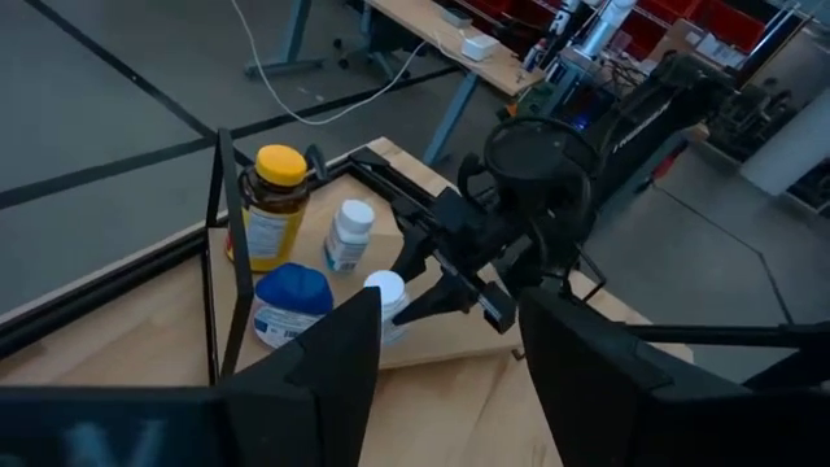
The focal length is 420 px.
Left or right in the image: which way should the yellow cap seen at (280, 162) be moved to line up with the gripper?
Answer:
Right.
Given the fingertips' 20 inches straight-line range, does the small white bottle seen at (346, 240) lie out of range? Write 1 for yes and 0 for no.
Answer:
0
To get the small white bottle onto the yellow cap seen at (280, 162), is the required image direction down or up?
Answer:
Up.
